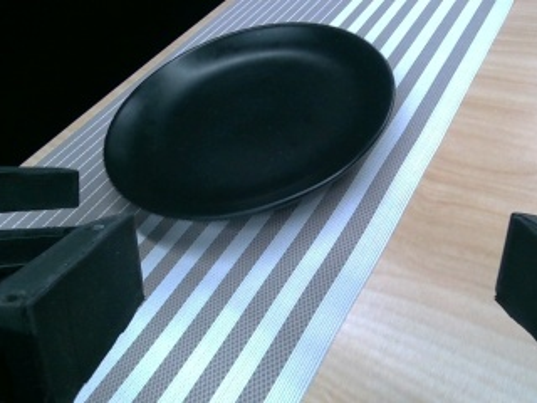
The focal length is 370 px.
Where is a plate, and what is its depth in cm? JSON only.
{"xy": [255, 116], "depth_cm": 28.3}
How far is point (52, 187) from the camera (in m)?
0.21
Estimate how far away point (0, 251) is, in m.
0.13
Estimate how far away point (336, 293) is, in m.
0.19
